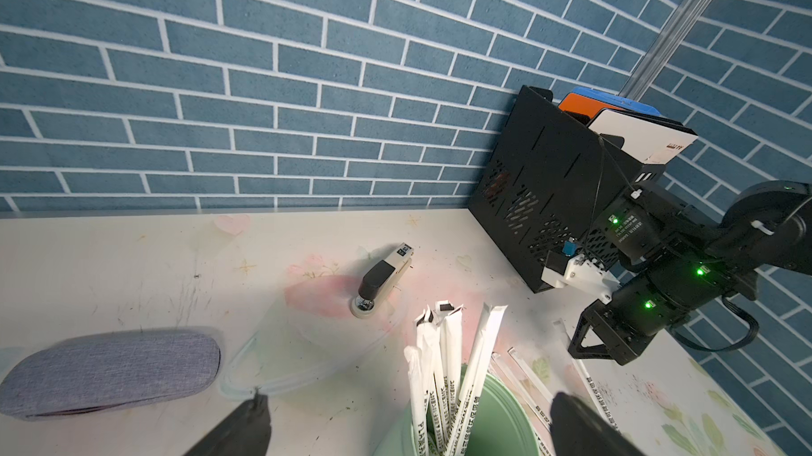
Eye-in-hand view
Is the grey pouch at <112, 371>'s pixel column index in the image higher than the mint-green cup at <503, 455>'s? No.
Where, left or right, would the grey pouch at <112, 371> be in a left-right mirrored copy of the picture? Right.
